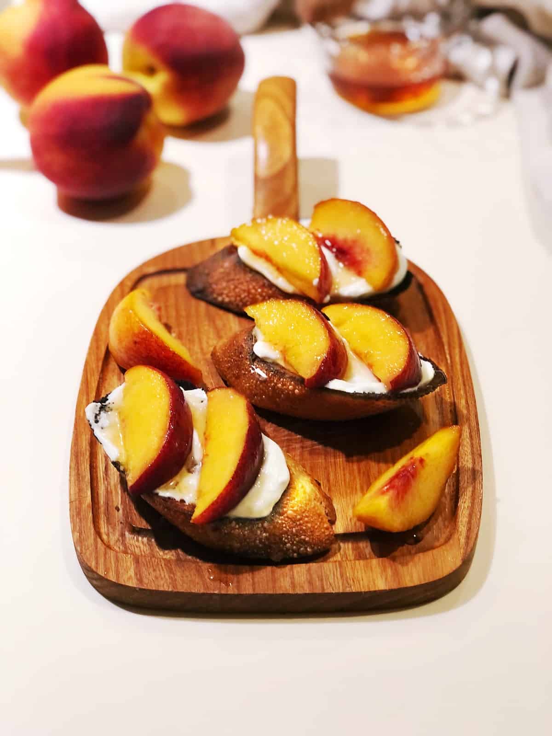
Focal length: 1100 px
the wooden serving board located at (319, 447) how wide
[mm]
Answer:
175
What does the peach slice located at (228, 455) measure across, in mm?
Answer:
23
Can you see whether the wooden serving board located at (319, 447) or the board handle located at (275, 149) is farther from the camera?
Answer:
board handle
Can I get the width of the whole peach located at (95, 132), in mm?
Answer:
72
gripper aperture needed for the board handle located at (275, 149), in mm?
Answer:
23
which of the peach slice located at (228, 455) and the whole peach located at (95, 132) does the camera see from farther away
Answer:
whole peach
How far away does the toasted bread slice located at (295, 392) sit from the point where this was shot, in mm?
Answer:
483
